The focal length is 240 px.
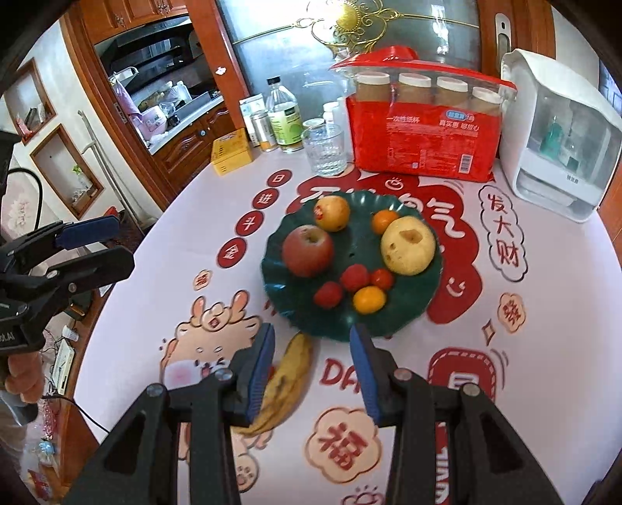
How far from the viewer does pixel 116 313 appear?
0.37 metres

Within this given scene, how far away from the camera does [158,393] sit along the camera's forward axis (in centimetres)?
6.1

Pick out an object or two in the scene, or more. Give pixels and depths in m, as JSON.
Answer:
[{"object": "green fruit plate", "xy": [420, 288], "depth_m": 0.264}]

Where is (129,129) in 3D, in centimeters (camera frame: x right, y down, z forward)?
(-90.4, -68.5, 76.4)

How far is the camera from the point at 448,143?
1.042ft

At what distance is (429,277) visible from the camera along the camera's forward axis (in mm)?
264

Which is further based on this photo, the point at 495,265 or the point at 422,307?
the point at 495,265

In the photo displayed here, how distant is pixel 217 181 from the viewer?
21.41 inches

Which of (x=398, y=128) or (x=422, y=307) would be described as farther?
(x=398, y=128)

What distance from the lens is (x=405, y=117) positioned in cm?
30.5

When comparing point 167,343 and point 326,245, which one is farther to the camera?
point 167,343

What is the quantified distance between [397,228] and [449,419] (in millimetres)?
235

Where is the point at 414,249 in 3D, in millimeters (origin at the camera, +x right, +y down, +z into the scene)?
(115, -20, 249)

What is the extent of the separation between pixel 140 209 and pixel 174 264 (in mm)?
1286

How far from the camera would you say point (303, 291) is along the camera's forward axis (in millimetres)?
305

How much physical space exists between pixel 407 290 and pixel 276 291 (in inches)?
6.40

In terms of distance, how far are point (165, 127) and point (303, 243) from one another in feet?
4.65

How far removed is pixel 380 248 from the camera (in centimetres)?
28.6
